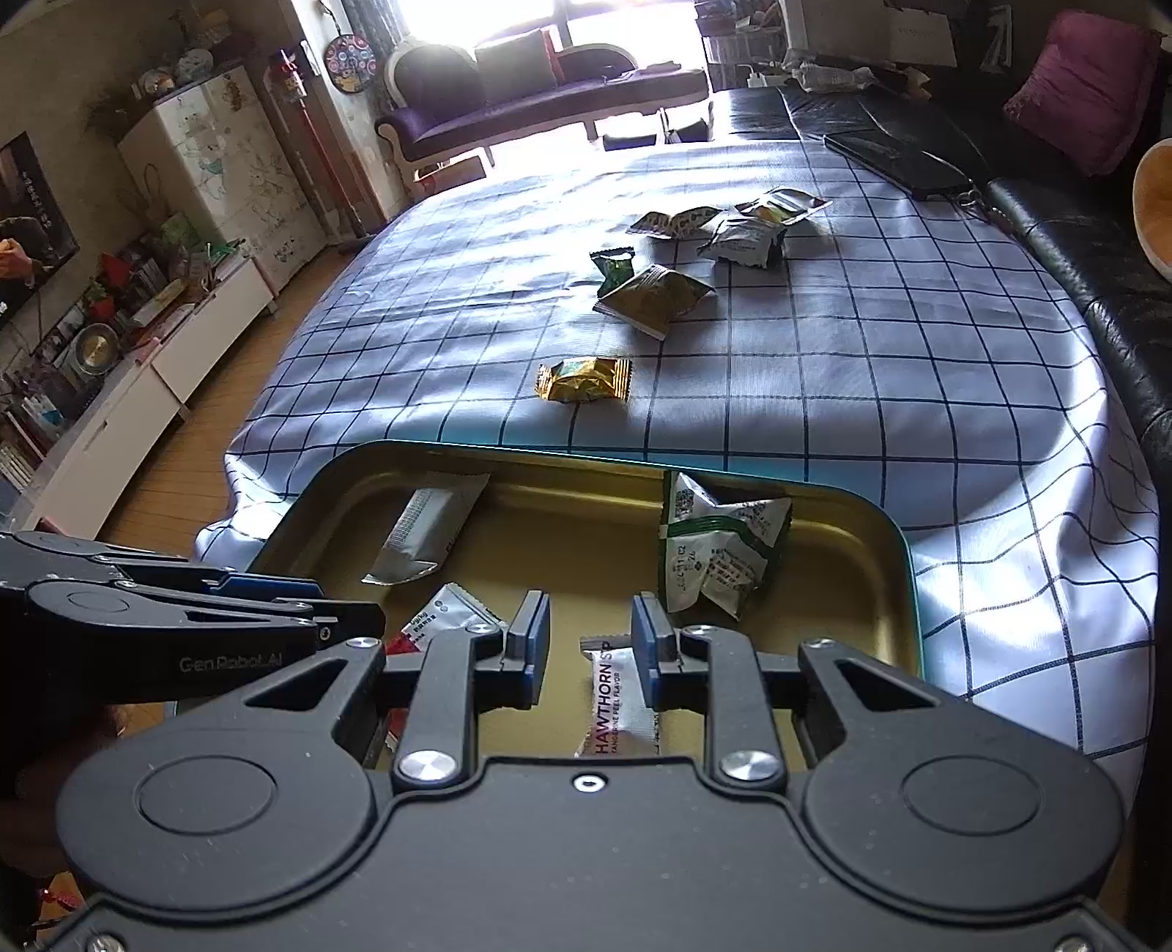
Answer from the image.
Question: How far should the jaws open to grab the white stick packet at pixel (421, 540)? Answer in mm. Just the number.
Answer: 31

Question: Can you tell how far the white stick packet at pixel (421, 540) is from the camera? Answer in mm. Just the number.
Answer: 261

